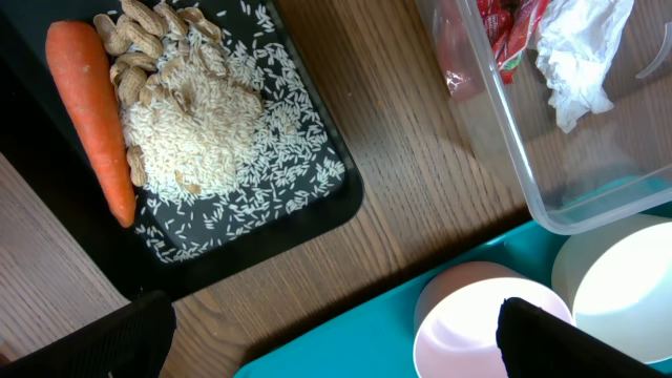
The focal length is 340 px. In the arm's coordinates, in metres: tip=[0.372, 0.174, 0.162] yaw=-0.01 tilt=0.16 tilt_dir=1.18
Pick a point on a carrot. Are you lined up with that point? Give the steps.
Carrot: at (78, 62)
Where the gripper would land: (323, 168)
Gap right in the image ~ -0.144 m
Gap up in the image ~ 0.072 m
Image right, in the arm's axes = (cos(yaw), sin(yaw)) = (cos(-0.01), sin(-0.01)) = (1.000, -0.010)
Image up, in the arm's axes = (-sin(yaw), cos(yaw)) = (0.010, 1.000)
Move = gap right * image right + gap up * image up = -0.144 * (1.000, -0.010) + 0.072 * (0.010, 1.000) = (-0.143, 0.073) m
Goal = tip + move = (0.372, 0.174) + (-0.143, 0.073) = (0.229, 0.247) m
Distance to move = sqrt((-0.143)**2 + 0.073**2) = 0.161 m
Lined up (within 0.02 m)? 0.161 >= 0.02, so no
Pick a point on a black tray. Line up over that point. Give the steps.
Black tray: at (40, 147)
Where the gripper would land: (323, 168)
Gap right in the image ~ -0.187 m
Gap up in the image ~ 0.019 m
Image right, in the arm's axes = (cos(yaw), sin(yaw)) = (cos(-0.01), sin(-0.01)) = (1.000, -0.010)
Image up, in the arm's axes = (-sin(yaw), cos(yaw)) = (0.010, 1.000)
Move = gap right * image right + gap up * image up = -0.187 * (1.000, -0.010) + 0.019 * (0.010, 1.000) = (-0.187, 0.021) m
Goal = tip + move = (0.372, 0.174) + (-0.187, 0.021) = (0.185, 0.195) m
Distance to move = sqrt((-0.187)**2 + 0.021**2) = 0.188 m
Already lined up (within 0.02 m)? 0.188 >= 0.02, so no
